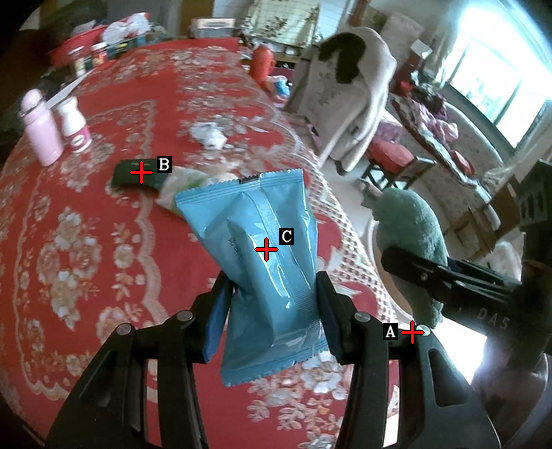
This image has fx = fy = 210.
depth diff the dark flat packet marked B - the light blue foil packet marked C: 0.133 metres
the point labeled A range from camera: 0.064 metres
